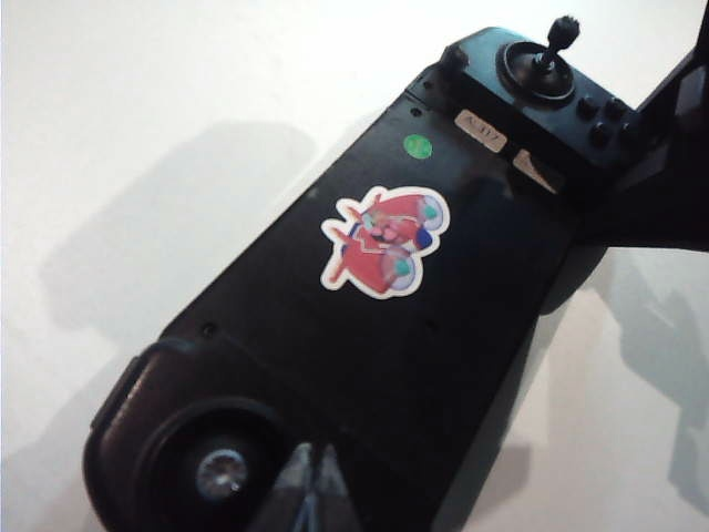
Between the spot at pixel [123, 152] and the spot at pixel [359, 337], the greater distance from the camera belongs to the spot at pixel [123, 152].
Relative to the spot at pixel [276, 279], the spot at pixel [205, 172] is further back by 1.5 inches.
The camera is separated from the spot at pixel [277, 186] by 7.2 inches.
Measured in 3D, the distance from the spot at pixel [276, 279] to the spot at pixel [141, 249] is 2.0 inches.
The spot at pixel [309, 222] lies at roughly 5.8 inches from the camera.
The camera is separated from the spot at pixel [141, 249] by 6.2 inches.
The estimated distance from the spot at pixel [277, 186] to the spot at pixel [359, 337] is 2.9 inches.
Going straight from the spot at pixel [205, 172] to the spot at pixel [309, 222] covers 2.0 inches.
